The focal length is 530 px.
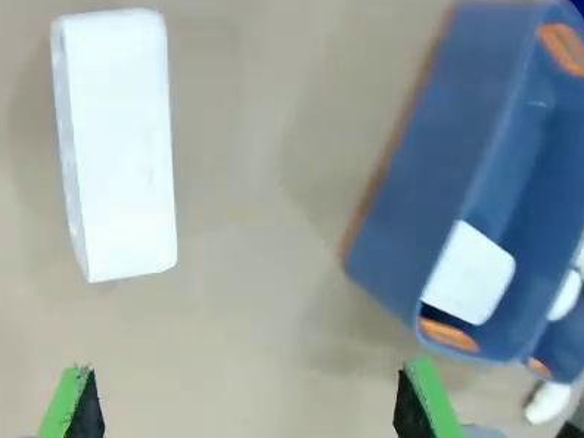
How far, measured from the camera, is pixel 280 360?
42.7 centimetres

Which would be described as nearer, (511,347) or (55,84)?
(55,84)

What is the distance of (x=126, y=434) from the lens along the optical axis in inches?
14.61

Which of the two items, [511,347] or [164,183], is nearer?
[164,183]

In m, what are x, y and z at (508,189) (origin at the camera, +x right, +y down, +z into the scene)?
(0.216, -0.030, 0.507)

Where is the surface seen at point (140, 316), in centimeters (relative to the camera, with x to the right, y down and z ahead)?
(-10.2, 6.6, 34.7)

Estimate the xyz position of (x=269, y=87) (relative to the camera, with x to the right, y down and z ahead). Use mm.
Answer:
(-14, -87, 345)

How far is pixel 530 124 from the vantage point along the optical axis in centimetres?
50.0

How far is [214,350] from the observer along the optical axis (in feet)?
1.278

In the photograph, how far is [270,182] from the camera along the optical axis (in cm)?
36.8

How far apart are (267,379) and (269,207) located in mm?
150

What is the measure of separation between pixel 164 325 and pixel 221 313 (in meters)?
0.044

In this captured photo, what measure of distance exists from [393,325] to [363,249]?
11.8 centimetres

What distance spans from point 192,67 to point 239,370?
0.234 m

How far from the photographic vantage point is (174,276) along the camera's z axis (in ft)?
1.152

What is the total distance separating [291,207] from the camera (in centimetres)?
38.5

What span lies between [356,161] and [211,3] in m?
0.163

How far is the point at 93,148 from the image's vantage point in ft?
0.747

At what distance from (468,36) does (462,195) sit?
0.134 meters

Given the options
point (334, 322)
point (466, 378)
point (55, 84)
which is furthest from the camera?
point (466, 378)

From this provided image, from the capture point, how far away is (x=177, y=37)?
11.91 inches

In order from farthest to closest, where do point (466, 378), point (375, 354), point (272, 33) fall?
1. point (466, 378)
2. point (375, 354)
3. point (272, 33)

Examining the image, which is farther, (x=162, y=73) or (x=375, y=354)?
(x=375, y=354)
